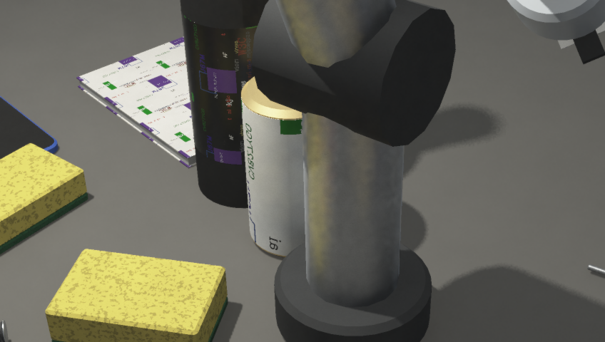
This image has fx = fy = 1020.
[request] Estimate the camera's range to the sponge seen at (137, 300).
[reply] 63.7 cm
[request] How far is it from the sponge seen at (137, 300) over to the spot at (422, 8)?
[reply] 26.0 cm
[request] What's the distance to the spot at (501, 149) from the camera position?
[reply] 82.3 cm
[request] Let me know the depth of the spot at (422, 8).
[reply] 52.0 cm
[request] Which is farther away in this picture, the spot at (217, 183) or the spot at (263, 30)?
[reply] The spot at (217, 183)
